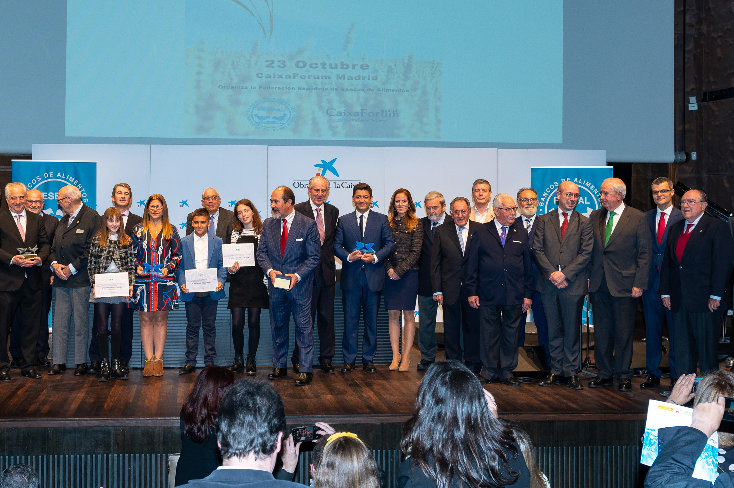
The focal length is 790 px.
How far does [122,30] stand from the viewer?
725 centimetres

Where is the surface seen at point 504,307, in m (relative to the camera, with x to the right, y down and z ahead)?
(0.98, 0.45, 5.76)

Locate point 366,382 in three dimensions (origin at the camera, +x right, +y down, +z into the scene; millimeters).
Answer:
(-10, 980, 5647)

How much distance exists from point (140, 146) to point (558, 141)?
13.4 ft

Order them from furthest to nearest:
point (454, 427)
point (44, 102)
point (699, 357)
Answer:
point (44, 102)
point (699, 357)
point (454, 427)

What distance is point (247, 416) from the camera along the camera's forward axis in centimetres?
169

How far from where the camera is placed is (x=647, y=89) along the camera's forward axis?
810cm

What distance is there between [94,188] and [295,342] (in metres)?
2.67

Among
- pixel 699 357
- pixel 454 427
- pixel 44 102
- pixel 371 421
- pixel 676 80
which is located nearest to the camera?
pixel 454 427

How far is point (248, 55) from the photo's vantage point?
7388 mm

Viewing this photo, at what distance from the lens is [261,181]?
25.4ft

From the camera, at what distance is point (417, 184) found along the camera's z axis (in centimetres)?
791

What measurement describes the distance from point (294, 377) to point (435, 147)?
309cm

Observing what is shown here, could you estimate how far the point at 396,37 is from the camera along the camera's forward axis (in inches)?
297

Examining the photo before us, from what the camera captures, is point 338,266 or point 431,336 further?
point 338,266

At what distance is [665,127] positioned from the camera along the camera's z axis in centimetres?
814

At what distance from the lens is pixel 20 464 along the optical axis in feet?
11.4

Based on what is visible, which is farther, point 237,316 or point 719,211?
point 719,211

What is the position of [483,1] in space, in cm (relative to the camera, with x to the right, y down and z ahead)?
(113, -237, 770)

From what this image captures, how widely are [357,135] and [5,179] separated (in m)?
3.93

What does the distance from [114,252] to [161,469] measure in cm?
175

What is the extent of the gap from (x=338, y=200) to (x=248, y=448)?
20.3 ft

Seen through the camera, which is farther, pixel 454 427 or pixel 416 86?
pixel 416 86
